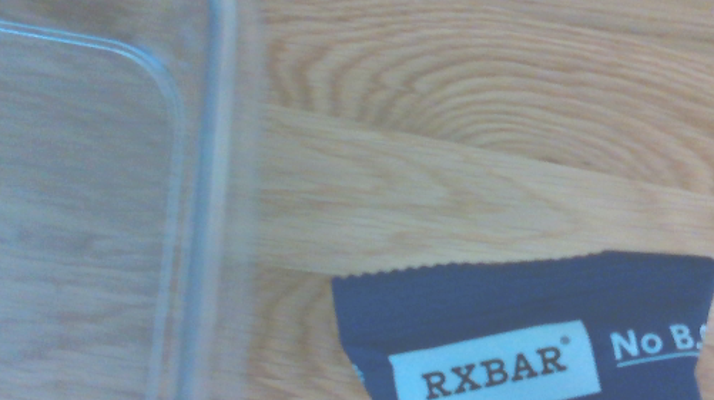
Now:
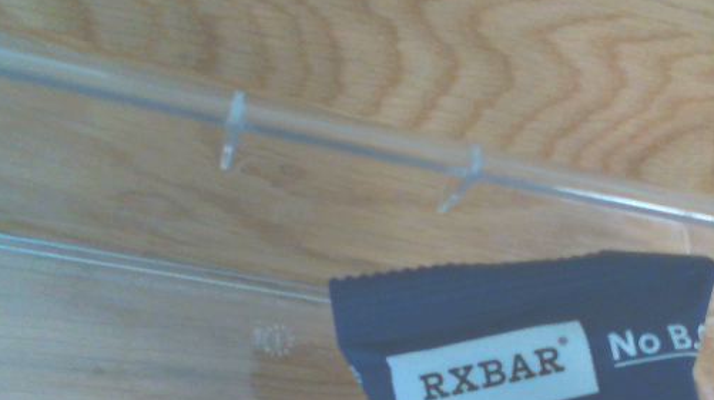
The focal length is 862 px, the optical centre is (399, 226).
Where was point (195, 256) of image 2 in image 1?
out of view
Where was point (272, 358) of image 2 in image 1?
out of view
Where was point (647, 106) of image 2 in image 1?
out of view
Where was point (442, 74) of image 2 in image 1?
out of view
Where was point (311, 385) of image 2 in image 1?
out of view
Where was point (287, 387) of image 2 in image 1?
out of view
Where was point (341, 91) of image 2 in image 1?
out of view
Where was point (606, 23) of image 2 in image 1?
out of view
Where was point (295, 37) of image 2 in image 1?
out of view
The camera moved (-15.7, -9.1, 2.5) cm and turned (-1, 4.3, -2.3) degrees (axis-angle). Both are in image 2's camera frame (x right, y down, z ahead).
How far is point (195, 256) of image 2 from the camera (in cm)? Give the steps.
Match in image 1: out of view, so can't triangulate
Depth ≈ 19.8 cm
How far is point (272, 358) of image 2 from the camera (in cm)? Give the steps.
Match in image 1: out of view, so can't triangulate
Depth ≈ 19.9 cm
